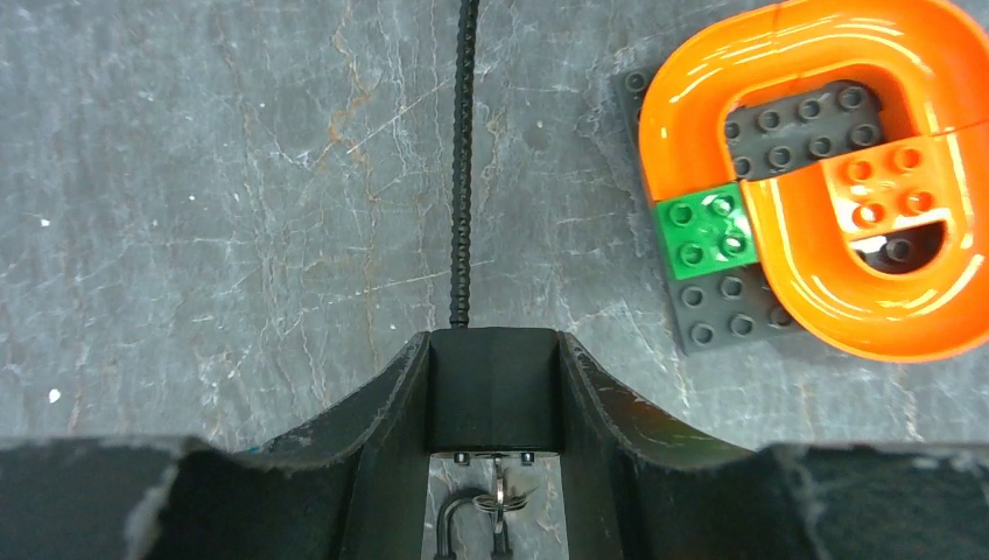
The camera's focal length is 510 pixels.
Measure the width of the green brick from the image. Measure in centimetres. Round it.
3 cm or so.

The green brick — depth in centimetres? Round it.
19 cm from the camera.

